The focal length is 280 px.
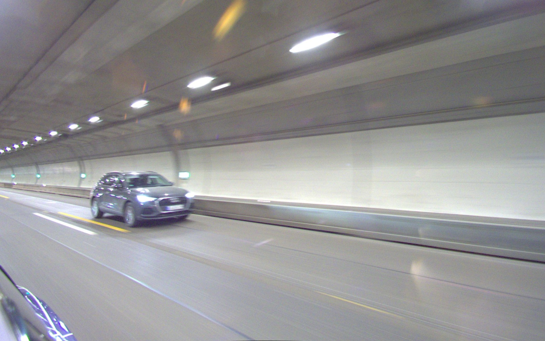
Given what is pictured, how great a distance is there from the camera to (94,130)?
2231 cm

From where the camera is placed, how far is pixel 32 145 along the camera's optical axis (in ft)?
110

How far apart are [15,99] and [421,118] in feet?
61.7

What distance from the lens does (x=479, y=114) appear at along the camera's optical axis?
28.4 ft

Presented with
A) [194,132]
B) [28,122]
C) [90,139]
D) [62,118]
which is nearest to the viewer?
[194,132]

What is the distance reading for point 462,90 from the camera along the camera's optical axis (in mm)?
8702

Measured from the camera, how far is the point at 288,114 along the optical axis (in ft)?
42.1

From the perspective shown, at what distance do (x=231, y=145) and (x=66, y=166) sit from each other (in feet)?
99.8

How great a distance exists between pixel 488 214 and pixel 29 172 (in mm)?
62583

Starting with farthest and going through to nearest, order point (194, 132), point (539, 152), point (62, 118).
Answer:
point (62, 118), point (194, 132), point (539, 152)

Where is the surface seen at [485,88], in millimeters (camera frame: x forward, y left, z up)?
(8357, -6410, 2329)

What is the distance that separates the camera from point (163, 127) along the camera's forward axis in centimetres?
1905

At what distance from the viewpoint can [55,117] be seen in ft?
60.8

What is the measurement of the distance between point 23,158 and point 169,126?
44.8 meters

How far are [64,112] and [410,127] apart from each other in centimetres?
1896

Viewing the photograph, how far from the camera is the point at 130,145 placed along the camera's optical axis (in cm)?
2331

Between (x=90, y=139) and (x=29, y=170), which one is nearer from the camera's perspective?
(x=90, y=139)

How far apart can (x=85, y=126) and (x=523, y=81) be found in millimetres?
24512

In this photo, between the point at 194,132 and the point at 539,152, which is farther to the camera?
the point at 194,132

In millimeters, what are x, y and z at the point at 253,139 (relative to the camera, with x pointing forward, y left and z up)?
(14801, 781, 1525)

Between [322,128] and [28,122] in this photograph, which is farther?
[28,122]

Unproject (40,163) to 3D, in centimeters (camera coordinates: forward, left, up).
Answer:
(4322, 3477, 89)

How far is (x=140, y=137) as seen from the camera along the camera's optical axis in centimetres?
2169
